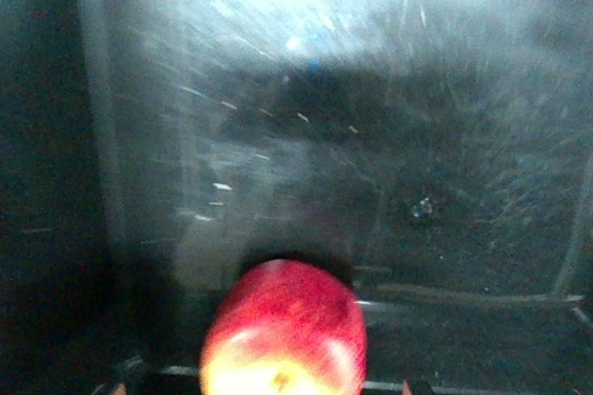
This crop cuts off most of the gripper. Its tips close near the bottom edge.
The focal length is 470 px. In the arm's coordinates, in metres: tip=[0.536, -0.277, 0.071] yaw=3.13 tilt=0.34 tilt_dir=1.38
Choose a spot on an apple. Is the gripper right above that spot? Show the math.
Apple: pixel (284, 351)
Spot straight below the gripper: (279, 315)
Offset right in the image: about 0.003 m
Offset up in the image: about -0.011 m
Image right, in the arm's axes = (cos(yaw), sin(yaw)) = (cos(3.13), sin(3.13)) = (-1.000, 0.012)
Image up, in the arm's axes = (-sin(yaw), cos(yaw)) = (-0.012, -1.000)
Move = offset right * image right + offset up * image up = 0.003 * (-1.000, 0.012) + (-0.011) * (-0.012, -1.000) = (-0.003, 0.011) m
Target = tip + move = (0.536, -0.277) + (-0.003, 0.011) = (0.533, -0.266) m
Length of the move = sqrt((-0.003)^2 + 0.011^2) = 0.011 m
Lined up (within 0.02 m)? 0.011 < 0.02, so yes
